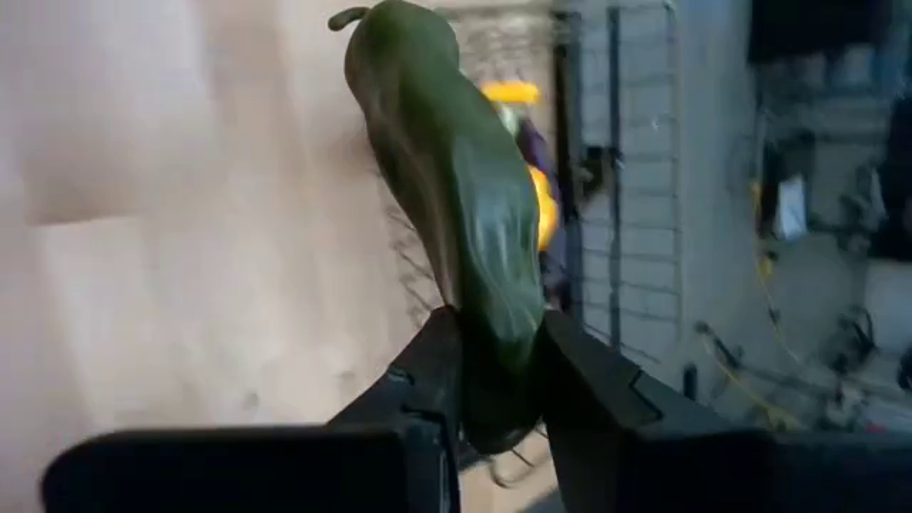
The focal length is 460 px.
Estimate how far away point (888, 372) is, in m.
3.567
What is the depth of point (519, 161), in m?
0.107
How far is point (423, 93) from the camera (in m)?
0.107
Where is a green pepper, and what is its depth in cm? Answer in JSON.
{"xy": [453, 173], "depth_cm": 10.0}
